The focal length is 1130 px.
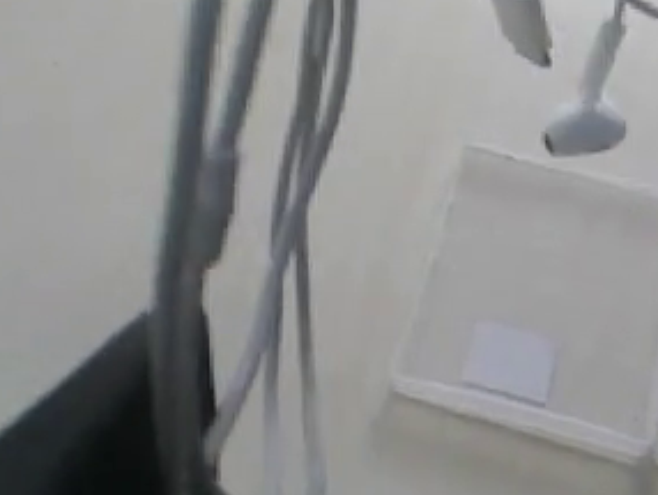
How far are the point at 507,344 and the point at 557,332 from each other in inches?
0.76

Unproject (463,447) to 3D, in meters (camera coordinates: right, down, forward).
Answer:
(0.047, 0.068, 0.403)

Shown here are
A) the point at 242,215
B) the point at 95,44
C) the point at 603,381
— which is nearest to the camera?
the point at 603,381

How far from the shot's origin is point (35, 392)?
1.382 feet

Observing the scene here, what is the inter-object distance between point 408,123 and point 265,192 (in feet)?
0.212

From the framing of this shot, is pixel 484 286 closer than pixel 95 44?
Yes

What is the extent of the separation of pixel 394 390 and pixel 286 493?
4.9cm

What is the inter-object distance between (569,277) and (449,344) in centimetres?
5.3

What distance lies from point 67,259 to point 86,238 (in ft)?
0.033

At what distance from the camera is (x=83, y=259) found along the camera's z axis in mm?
443

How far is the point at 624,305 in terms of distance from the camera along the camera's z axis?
422 millimetres

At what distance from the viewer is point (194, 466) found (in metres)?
0.117

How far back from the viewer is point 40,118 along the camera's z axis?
47.2 centimetres

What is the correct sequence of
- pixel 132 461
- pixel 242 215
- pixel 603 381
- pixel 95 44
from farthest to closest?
pixel 95 44 → pixel 242 215 → pixel 603 381 → pixel 132 461

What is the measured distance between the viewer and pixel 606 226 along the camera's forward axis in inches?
17.22

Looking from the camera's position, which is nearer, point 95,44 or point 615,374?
point 615,374

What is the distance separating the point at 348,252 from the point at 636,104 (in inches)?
5.40

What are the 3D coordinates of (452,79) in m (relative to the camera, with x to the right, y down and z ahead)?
(0.051, -0.070, 0.472)

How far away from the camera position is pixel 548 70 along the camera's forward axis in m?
0.472

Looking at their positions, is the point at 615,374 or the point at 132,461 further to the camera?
the point at 615,374

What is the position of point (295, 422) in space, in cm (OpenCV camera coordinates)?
(-1.1, 6.0, 41.2)

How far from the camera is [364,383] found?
0.415 meters

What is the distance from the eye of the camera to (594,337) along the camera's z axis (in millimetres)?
418
